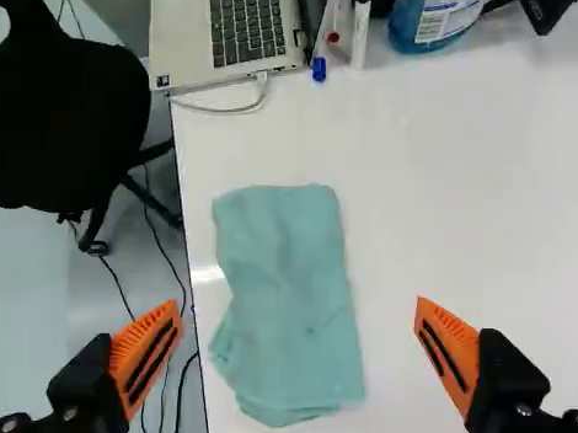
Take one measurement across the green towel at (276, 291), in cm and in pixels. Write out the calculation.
True span ≈ 24.3 cm
Edge pixels: (261, 186), (296, 422)
Span in the image = sqrt((296 - 261)^2 + (422 - 186)^2) = 239 px
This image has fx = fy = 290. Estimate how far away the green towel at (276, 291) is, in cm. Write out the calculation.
Depth = focal length * true span / span in the image = 290 * 24.3 / 239 = 29.5 cm
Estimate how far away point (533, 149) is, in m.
0.339
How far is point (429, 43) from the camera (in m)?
0.365
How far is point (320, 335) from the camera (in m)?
0.296
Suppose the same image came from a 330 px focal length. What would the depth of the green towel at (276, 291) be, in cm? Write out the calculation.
Depth = focal length * true span / span in the image = 330 * 24.3 / 239 = 33.6 cm
